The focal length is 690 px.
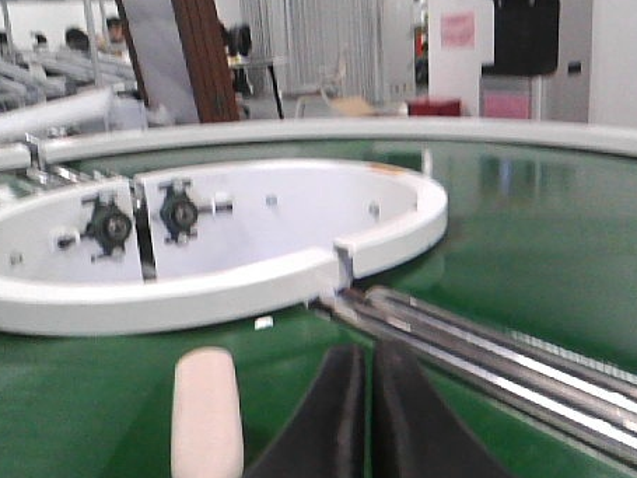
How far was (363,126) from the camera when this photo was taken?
1.672 meters

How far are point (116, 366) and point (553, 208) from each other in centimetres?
63.3

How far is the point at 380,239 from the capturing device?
739mm

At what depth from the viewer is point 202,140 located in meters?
1.680

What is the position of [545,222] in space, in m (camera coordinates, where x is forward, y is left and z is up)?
(0.900, -0.300, 0.022)

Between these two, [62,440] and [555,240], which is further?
[555,240]

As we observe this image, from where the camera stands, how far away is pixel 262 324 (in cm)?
65.0

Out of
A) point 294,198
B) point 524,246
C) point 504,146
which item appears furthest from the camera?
point 504,146

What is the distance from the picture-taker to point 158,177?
1145mm

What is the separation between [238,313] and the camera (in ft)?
2.132

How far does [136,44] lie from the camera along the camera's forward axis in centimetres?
231.7

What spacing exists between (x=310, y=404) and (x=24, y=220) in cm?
96.6

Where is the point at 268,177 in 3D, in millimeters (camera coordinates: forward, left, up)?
(1172, 84, 104)

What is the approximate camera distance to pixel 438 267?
30.19 inches

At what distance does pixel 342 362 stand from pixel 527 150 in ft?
4.421

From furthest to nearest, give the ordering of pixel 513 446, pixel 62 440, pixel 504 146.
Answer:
pixel 504 146, pixel 62 440, pixel 513 446

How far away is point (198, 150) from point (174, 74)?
632 millimetres

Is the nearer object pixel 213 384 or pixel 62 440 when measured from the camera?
pixel 213 384

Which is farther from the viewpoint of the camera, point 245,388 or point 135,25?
point 135,25

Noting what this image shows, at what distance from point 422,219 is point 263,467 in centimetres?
73.1

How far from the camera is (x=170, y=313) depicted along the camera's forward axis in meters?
0.636

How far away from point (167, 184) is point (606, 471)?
86.9cm

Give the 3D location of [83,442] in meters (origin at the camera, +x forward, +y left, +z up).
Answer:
(0.487, 0.158, -0.137)
